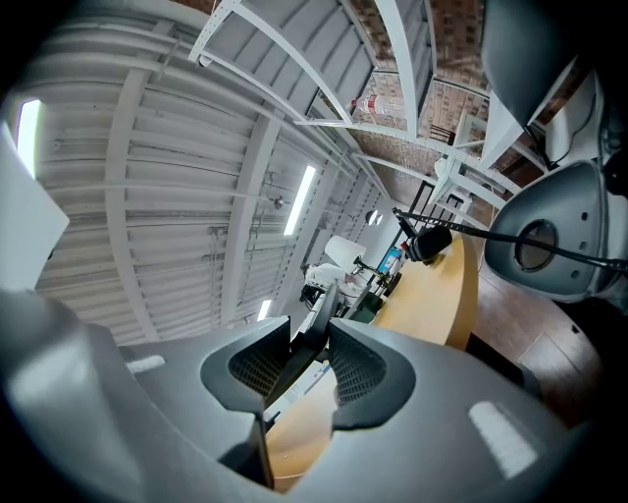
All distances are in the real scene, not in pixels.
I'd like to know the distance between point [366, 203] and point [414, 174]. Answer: 188.5 cm
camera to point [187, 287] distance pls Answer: 185.7 cm
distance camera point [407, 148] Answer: 168.4 cm
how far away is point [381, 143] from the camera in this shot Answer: 193.8 cm
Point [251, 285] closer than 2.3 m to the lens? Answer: no
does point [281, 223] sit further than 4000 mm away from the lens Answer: no
